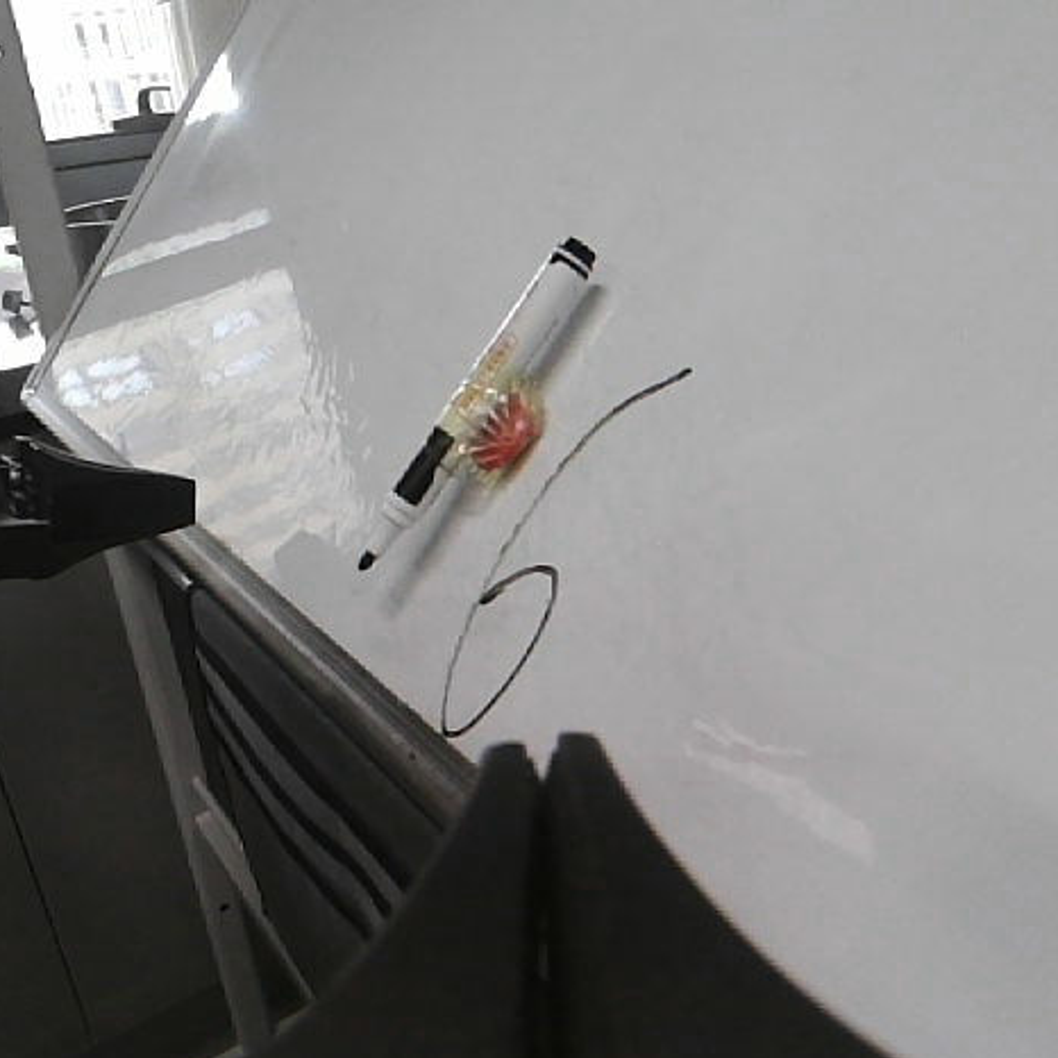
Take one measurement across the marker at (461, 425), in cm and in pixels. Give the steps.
Real span ~ 14.0 cm
Endpoints: (362, 568), (586, 248)
Span in the image = sqrt((586 - 362)**2 + (568 - 248)**2) = 391 px
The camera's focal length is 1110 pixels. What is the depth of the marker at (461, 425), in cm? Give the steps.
Distance = focal length * real span / span in the image = 1110 * 14.0 / 391 = 39.7 cm
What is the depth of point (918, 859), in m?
0.247
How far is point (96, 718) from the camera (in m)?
1.111
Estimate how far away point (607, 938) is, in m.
0.076
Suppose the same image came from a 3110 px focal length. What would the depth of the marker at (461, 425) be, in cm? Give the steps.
Distance = focal length * real span / span in the image = 3110 * 14.0 / 391 = 111.4 cm
